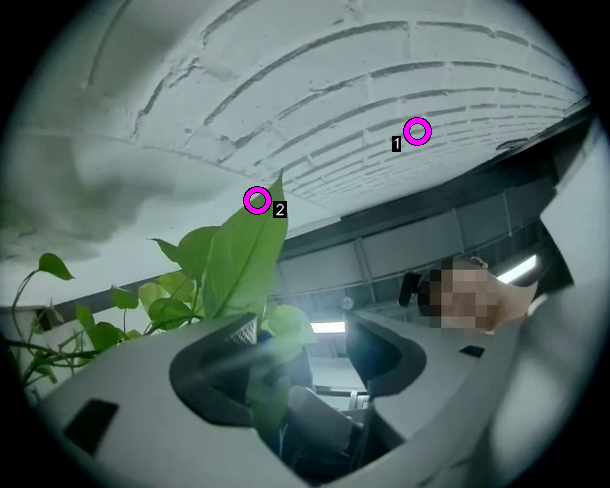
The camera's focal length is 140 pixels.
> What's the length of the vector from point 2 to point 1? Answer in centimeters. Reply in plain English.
Approximately 41.3 centimetres.
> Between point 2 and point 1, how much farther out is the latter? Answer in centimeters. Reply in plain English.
It's 10.1 centimetres farther away.
